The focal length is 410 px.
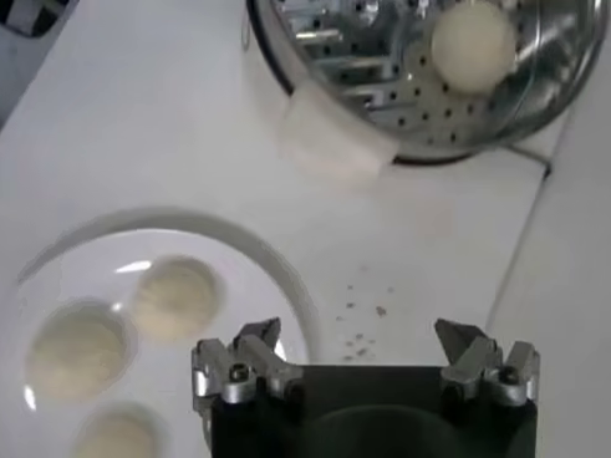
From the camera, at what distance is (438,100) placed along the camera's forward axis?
13.97 inches

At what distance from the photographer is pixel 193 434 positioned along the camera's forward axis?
1.450 feet

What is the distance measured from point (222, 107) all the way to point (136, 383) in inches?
12.03

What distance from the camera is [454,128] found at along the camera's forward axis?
0.35 m

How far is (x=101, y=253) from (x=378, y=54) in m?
0.32

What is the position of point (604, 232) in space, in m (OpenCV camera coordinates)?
(0.427, 0.004, 0.544)

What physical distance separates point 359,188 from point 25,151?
1.132ft

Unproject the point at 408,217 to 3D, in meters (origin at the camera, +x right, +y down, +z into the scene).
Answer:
(0.129, -0.015, 0.499)

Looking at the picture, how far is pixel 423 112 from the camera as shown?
35.3 cm

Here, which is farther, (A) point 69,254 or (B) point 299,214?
(B) point 299,214

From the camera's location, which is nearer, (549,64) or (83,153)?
(549,64)

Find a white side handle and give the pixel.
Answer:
(330, 141)

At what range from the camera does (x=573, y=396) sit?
527 mm

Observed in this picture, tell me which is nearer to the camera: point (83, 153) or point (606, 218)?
point (83, 153)

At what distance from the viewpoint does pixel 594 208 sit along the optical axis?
54.3 centimetres

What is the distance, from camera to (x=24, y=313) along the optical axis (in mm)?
401

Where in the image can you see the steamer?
(536, 100)

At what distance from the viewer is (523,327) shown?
514 mm

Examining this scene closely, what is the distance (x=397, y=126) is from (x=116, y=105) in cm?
29.2
